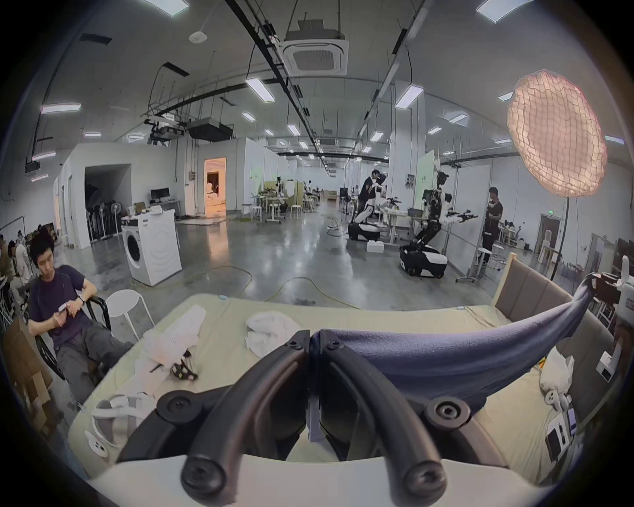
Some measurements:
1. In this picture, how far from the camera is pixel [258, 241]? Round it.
Roughly 142 in
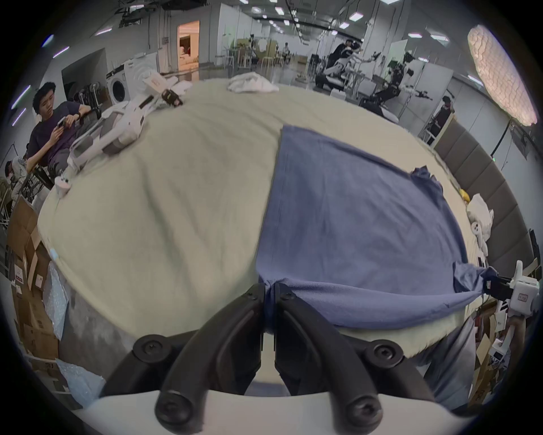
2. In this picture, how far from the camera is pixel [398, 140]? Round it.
Roughly 22 in
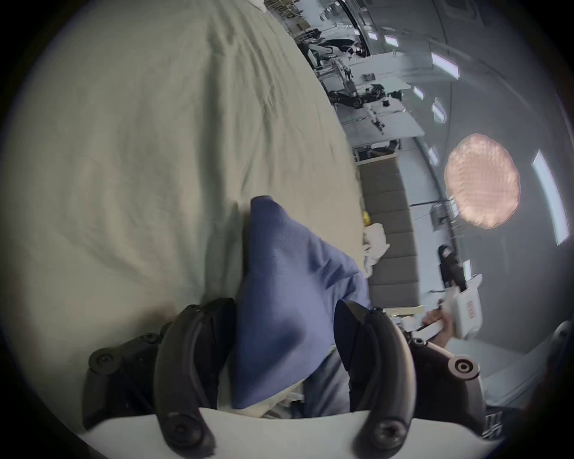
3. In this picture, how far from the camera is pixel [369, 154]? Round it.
Roughly 139 in
